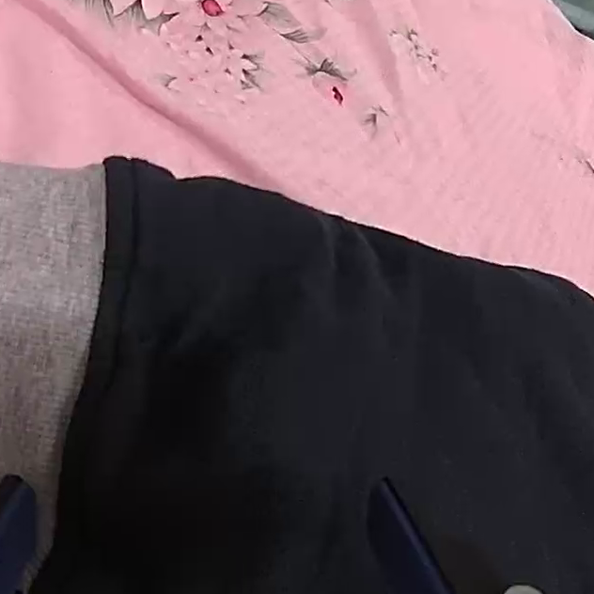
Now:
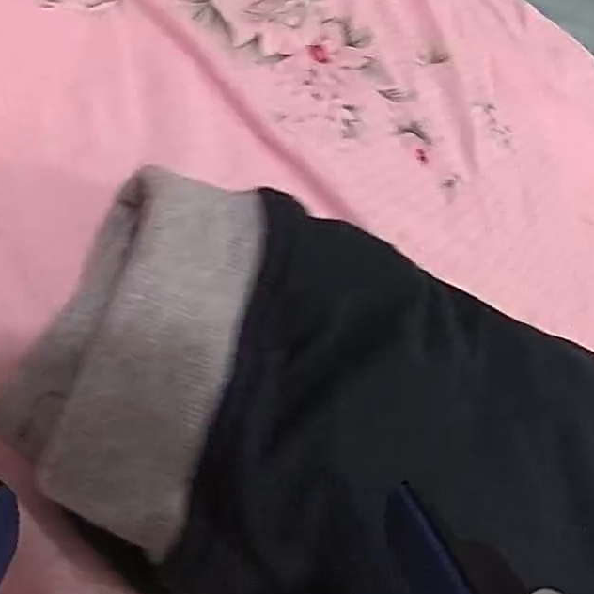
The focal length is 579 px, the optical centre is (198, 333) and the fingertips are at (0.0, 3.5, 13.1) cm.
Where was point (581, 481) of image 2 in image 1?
[560, 426]
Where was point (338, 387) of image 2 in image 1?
[230, 368]
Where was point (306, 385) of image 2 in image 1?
[189, 372]
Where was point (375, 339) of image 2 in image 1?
[271, 305]
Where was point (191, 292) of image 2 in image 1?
[25, 297]
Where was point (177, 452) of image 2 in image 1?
[37, 477]
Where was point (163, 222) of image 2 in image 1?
out of view
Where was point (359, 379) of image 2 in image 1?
[248, 358]
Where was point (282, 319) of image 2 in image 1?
[145, 303]
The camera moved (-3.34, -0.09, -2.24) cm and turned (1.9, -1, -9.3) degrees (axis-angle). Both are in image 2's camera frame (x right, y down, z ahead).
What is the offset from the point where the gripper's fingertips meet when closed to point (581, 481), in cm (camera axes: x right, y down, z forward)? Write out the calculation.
In image 1: (560, 426)
Lens distortion: too large to triangulate
Estimated depth: about 20.5 cm
Right of the camera: about 16.6 cm
Down from the camera: about 6.4 cm
From the fingertips = (right, down, depth) - fingertips = (16.6, 6.4, 20.5) - (0.0, 3.5, 13.1) = (16.6, 2.9, 7.4) cm
Would the fingertips close on that exact spot? no
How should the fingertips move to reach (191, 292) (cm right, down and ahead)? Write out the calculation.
In image 1: (25, 297)
Lens distortion: small
Without the rotation = (25, 297) rotated by (-1.9, 1, 9.3) degrees = (43, 290)
Parallax in x = 43 - 191 = -148 px
Pixels from centre = 43 - 198 = -155 px
Depth = (focal length * move right - pixels from centre * move ahead) / parallax = (579 * (-3.34) - (-155) * (-2.24)) / (-148) = (-1933.86 - 347.2) / (-148) = -2281.06 / (-148) = 15.4 cm
Right of the camera = (x - centre x) * depth / focal length = (191 - 198) * 15.4 / 579 = -0.2 cm
Down from the camera = (y - centre y) * depth / focal length = (292 - 333) * 15.4 / 579 = -1.1 cm
From the fingertips = (right, down, depth) - fingertips = (-0.2, -1.1, 15.4) - (0.0, 3.5, 13.1) = (-0.2, -4.6, 2.3) cm
Would the fingertips close on that exact spot? no
